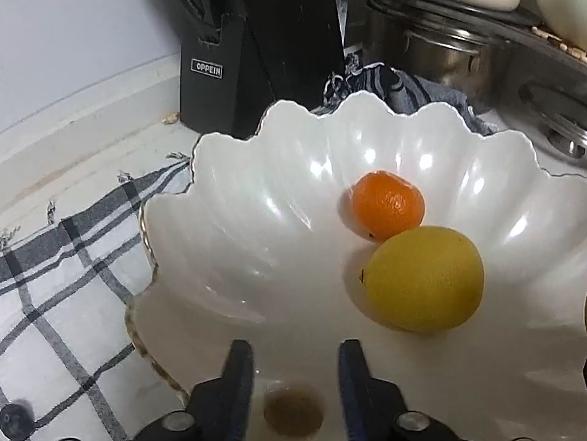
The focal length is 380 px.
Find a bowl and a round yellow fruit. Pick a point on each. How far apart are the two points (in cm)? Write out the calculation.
Bowl: pixel (260, 254), depth ≈ 22.4 cm
Round yellow fruit: pixel (424, 279), depth ≈ 17.2 cm
Offset in the image plane ≈ 8.3 cm
Depth offset = 22.4 - 17.2 = 5.2 cm
Distance = sqrt(offset in the image plane^2 + depth offset^2) = sqrt(8.3^2 + 5.2^2) = 9.8 cm
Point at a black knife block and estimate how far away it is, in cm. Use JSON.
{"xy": [277, 48], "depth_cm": 28.2}
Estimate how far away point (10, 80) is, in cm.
22.6
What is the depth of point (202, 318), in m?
0.165
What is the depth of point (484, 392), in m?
0.176
